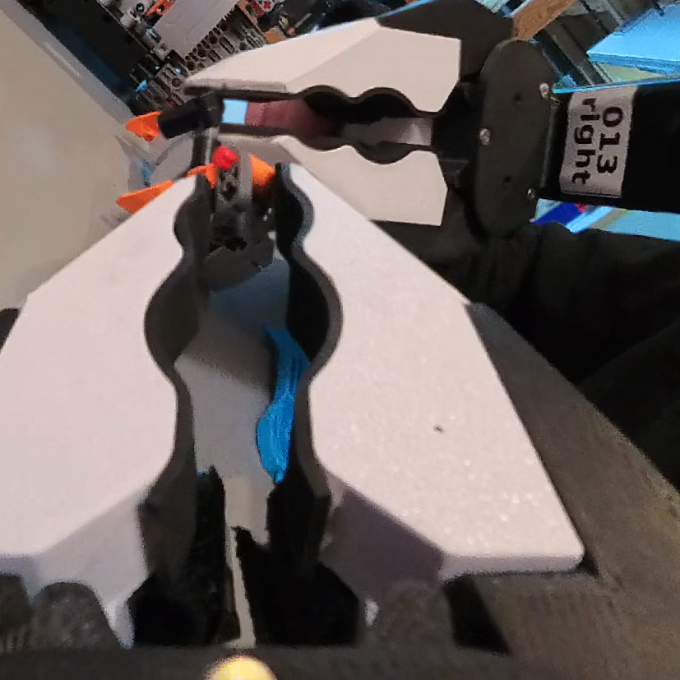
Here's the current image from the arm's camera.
> Along the viewing direction, how far away is point x=543, y=476?
(A) 7.7 centimeters
(B) 4.6 centimeters
(A) 7.7 centimeters
> Which of point x=645, y=134 or point x=557, y=284 is the shorter distance from the camera?
(A) point x=557, y=284
(B) point x=645, y=134
(B) point x=645, y=134
> What is the distance between the camera and point x=456, y=668?
(A) 2.6 centimeters
(B) 5.7 centimeters
(B) 5.7 centimeters
> Depth of point x=156, y=224 from the viewer?
(A) 10.7 centimeters
(B) 20.9 centimeters
(A) 10.7 centimeters
> Please report the distance between the lens and point x=371, y=359.
(A) 4.2 centimeters
(B) 8.8 centimeters
(B) 8.8 centimeters
> Please tell me the depth of point x=289, y=167 as seen from the camera.
(A) 17.7 centimeters
(B) 12.6 centimeters
(C) 6.4 centimeters
(D) 9.0 centimeters
(B) 12.6 centimeters
> what is distance between point x=456, y=668 and point x=557, y=284
(A) 160.0 centimeters
(B) 43.7 centimeters
(C) 83.6 centimeters
(B) 43.7 centimeters
